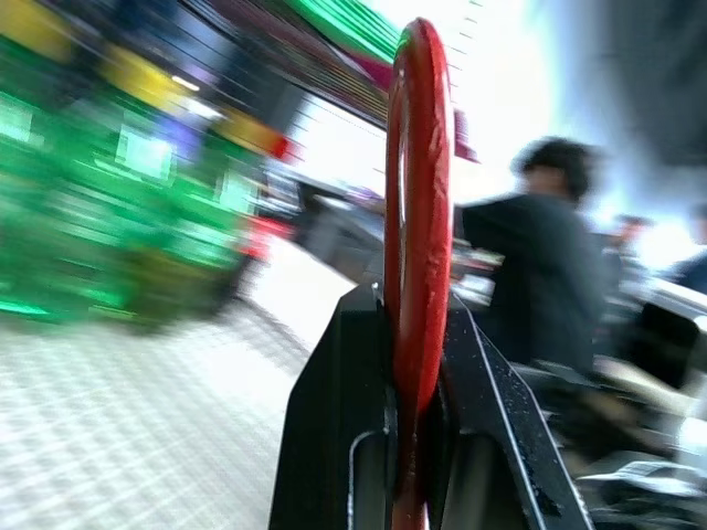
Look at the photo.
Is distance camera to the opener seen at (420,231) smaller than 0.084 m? yep
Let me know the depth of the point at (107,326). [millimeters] 282 mm
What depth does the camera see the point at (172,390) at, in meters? 0.261 m
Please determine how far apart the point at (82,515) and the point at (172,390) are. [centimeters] 9.3 cm
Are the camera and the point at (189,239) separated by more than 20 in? nope
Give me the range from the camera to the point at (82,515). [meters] 0.171 m
